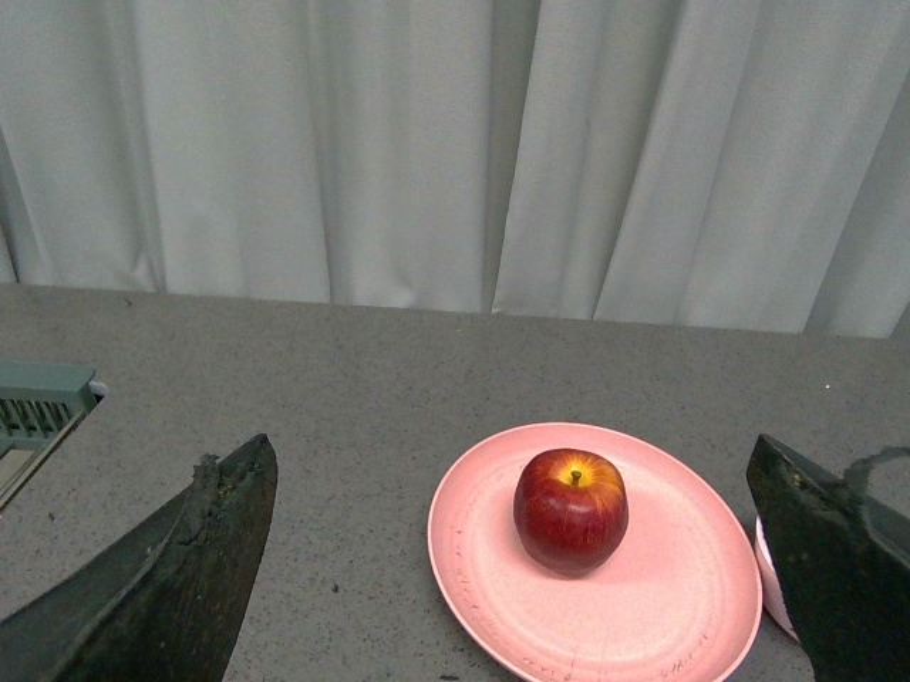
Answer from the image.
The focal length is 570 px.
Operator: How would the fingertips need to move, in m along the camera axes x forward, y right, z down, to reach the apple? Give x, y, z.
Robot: (0.255, 0.063, 0.080)
